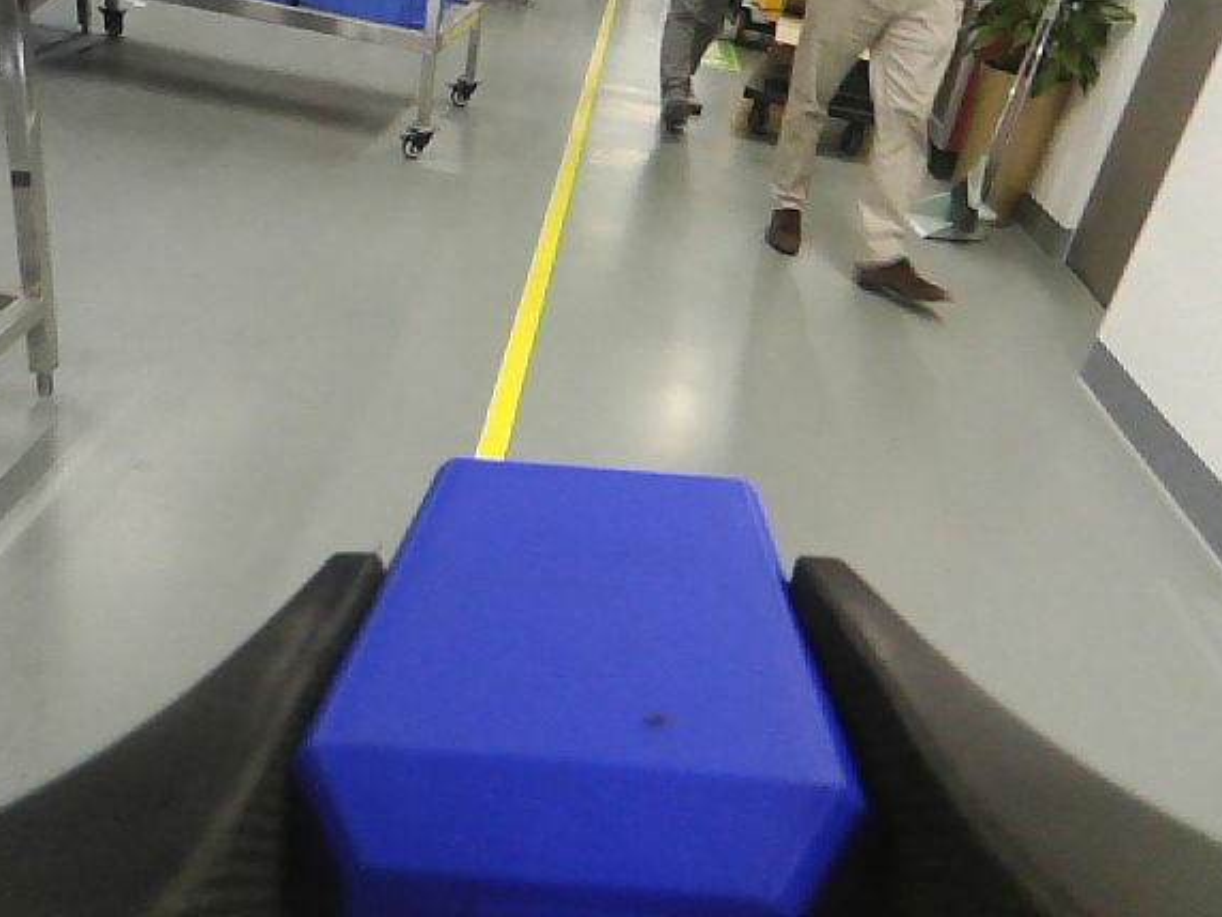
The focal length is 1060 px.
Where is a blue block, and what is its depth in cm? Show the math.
Position in the image: (582, 715)
Endpoints: (330, 687), (821, 687)
Apparent span = 821 - 330 = 491 px
True span ≈ 4.3 cm
Distance from the camera = focal length * true span / apparent span = 1060 * 4.3 / 491 = 9.3 cm
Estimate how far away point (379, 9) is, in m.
3.319
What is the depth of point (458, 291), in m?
2.598
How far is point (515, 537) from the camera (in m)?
0.116
